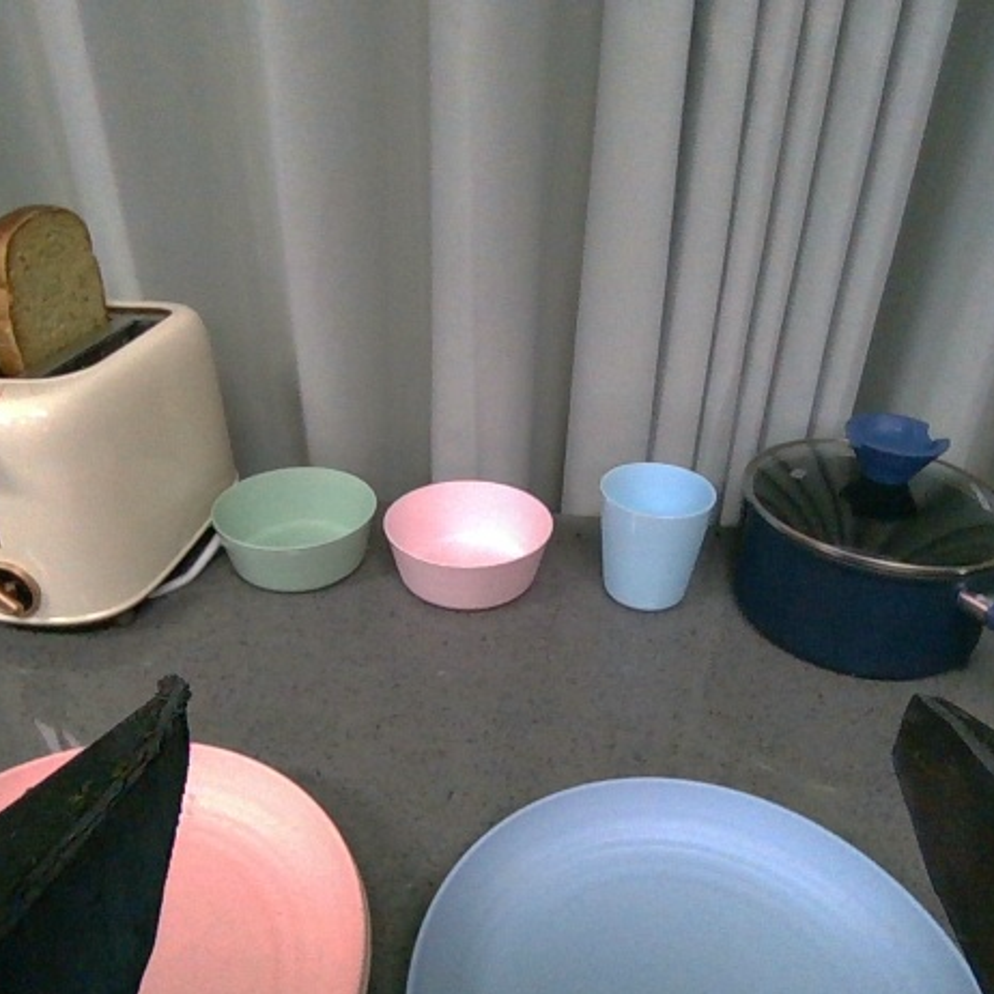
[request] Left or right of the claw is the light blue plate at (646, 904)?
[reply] right
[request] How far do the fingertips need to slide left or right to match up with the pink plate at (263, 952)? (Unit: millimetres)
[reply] left by 91mm
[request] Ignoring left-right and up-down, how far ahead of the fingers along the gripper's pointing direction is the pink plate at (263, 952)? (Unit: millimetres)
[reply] 142mm
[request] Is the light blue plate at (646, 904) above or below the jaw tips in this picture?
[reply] below
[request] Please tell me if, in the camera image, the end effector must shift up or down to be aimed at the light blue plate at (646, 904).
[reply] down
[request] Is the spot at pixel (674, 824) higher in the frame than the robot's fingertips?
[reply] no
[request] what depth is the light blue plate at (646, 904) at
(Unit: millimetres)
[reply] 384mm
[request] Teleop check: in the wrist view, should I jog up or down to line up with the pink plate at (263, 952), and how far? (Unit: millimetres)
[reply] down by 261mm
